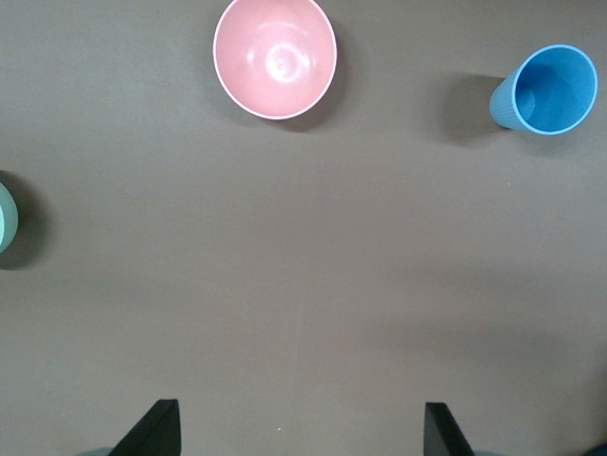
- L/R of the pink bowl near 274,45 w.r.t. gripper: left
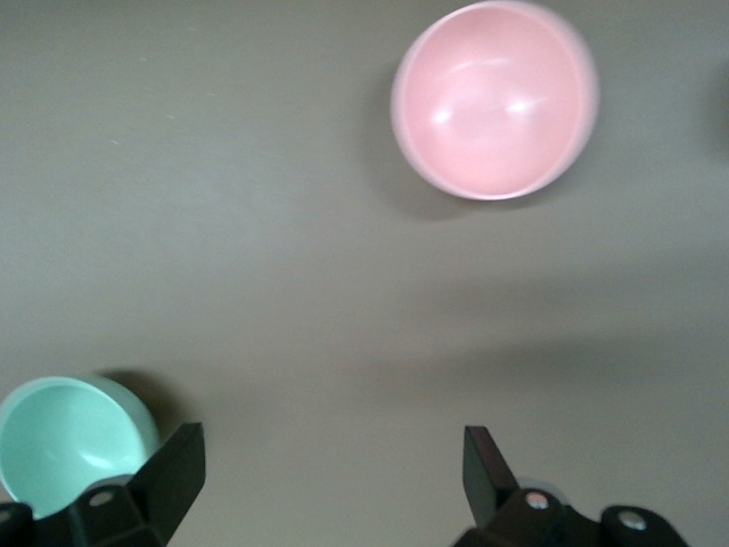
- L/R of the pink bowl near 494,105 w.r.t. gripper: right
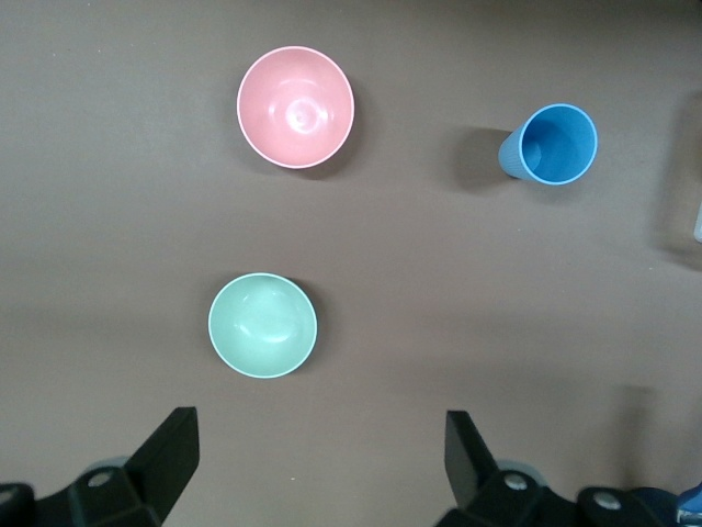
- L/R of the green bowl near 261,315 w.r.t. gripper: left
